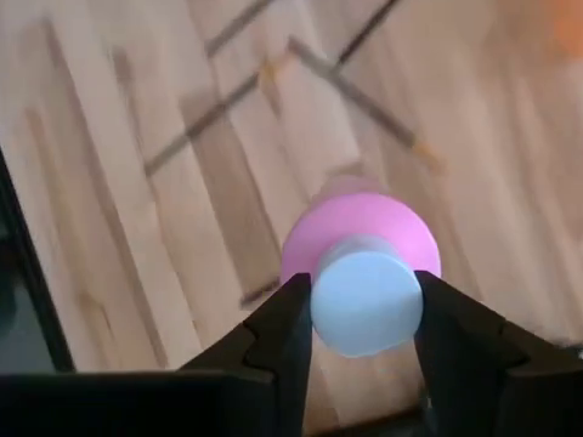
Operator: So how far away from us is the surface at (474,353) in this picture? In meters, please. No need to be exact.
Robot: 0.06 m
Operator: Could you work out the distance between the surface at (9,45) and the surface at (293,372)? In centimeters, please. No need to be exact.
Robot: 44 cm
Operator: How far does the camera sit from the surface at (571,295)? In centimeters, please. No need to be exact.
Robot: 27 cm
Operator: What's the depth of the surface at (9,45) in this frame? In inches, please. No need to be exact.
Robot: 15 in
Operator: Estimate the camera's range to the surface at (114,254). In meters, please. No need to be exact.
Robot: 0.37 m
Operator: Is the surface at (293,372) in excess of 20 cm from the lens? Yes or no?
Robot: no
